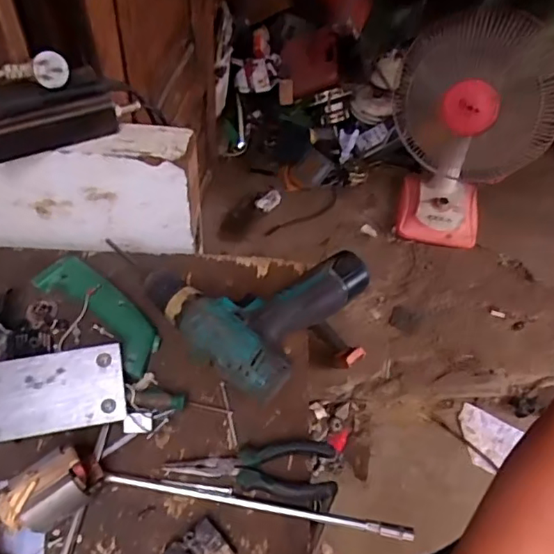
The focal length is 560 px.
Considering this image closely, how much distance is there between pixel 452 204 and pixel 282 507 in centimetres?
142.2

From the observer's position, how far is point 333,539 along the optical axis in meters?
1.226

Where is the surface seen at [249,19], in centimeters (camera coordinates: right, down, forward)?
(-10.2, -92.8, 209.2)

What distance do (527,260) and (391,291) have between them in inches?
16.48

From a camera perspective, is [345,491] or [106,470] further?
[345,491]

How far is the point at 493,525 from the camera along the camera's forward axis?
32.7 centimetres

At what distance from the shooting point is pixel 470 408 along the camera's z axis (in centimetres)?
145.8

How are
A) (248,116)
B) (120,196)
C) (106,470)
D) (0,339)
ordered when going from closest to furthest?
1. (106,470)
2. (0,339)
3. (120,196)
4. (248,116)

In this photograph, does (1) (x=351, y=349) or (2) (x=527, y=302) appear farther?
(2) (x=527, y=302)

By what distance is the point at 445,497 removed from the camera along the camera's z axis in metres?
1.369

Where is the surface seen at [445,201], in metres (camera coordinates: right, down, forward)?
(0.510, -0.226, 1.738)

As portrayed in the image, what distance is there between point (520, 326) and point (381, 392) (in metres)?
0.449

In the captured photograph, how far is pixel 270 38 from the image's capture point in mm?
2171

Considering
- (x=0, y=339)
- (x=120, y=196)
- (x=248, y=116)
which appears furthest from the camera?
(x=248, y=116)

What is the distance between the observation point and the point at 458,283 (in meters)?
1.620

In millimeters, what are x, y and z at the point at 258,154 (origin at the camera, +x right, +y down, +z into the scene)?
(-63, -409, 1908)

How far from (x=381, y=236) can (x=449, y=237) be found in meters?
0.198

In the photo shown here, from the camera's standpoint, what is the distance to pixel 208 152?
1778 mm

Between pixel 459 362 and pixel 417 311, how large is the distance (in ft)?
0.581

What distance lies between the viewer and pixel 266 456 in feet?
1.689

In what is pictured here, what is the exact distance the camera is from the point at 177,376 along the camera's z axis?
56.8cm

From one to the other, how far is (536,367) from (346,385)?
1.681ft

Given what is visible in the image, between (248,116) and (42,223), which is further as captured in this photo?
(248,116)
